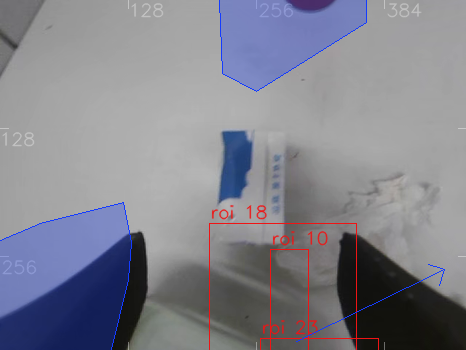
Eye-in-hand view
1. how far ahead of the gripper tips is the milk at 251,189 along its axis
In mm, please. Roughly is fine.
Approx. 70 millimetres.
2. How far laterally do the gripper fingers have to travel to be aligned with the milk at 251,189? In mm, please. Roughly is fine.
6 millimetres right.
